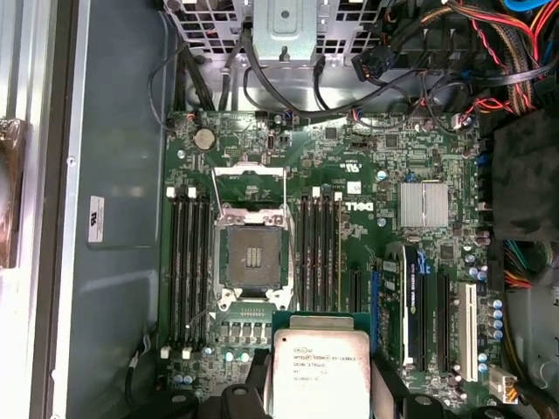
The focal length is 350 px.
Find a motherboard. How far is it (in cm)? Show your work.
Pixel: (292, 214)
Edges: (162, 255), (487, 264)
Apparent size = √((487 − 162)² + (264 − 255)²) = 325 px
Actual size ≈ 30.5 cm
Depth = focal length × actual size ÷ apparent size = 350 × 30.5 ÷ 325 = 32.8 cm
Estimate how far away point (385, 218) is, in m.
0.329
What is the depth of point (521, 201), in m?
0.265
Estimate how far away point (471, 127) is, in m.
0.328
